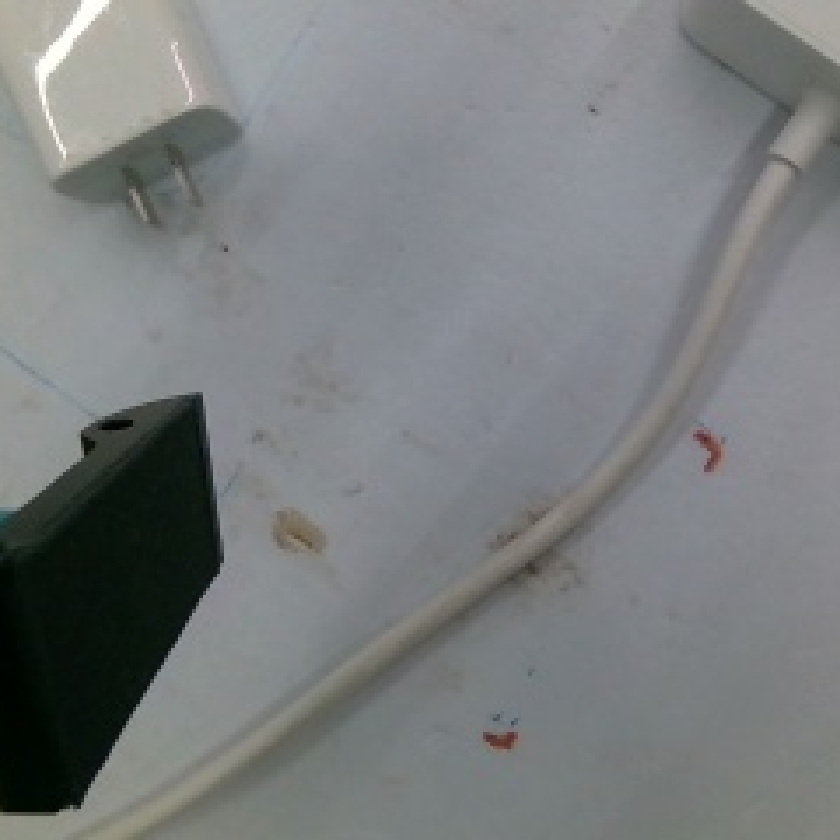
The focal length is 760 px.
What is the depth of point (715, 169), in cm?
19.5
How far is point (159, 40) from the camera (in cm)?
17.7
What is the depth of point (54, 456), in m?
0.214
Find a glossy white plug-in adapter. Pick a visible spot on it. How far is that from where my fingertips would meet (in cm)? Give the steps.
Where the fingertips would meet: at (544, 470), depth ≈ 11.4 cm
Glossy white plug-in adapter: at (110, 71), depth ≈ 17.7 cm
Ahead = object depth − fingertip depth = 17.7 − 11.4 = 6.3 cm
Right of the fingertips ≈ -9.7 cm
Down from the fingertips ≈ -9.0 cm
Straight-line distance = √(ahead² + right² + down²) = √(6.3² + (-9.7)² + (-9.0)²) = 14.7 cm
